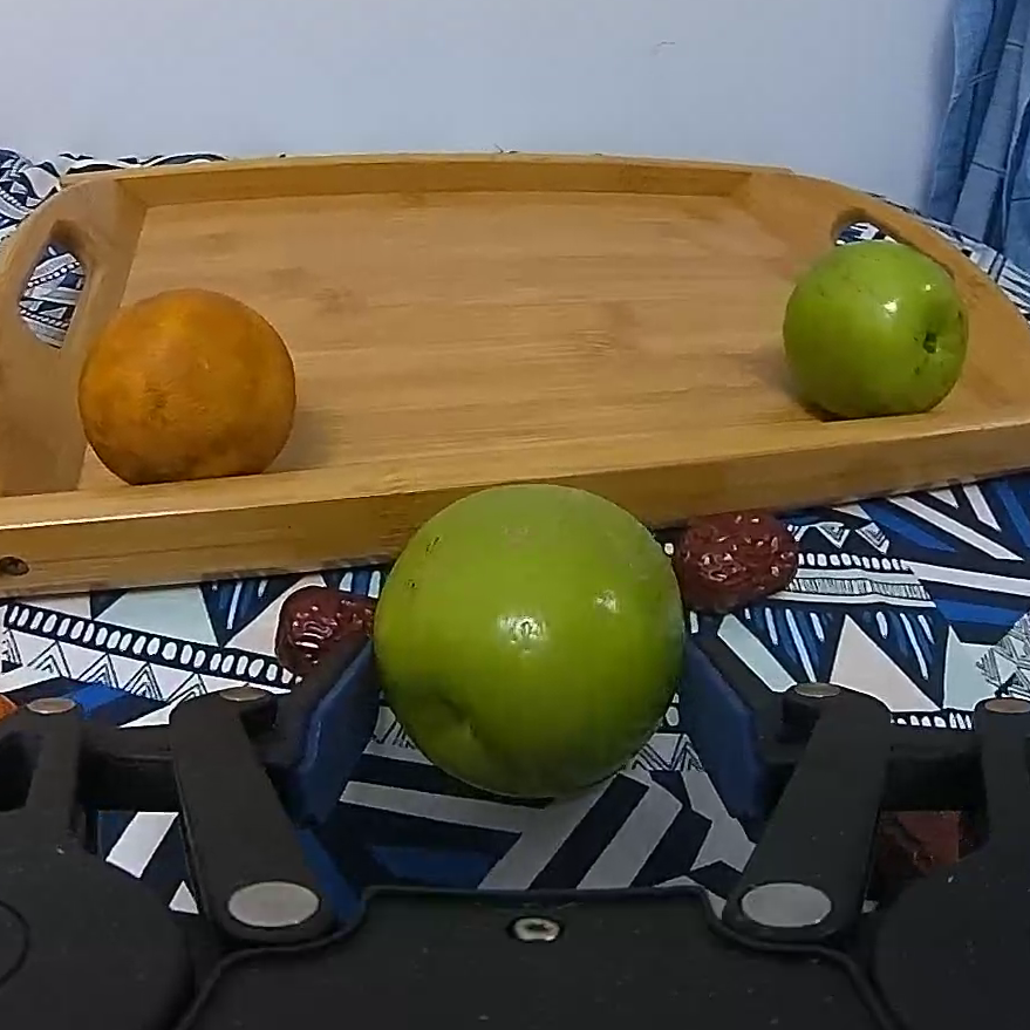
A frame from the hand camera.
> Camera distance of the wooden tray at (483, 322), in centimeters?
I'd estimate 29.5 centimeters.
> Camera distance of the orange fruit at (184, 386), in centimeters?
I'd estimate 17.1 centimeters.
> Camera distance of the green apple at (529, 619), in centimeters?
I'd estimate 12.6 centimeters.
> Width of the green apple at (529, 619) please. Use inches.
I'd put it at 1.9 inches.
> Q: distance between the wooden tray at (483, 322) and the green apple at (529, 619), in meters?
It's about 0.182 meters.
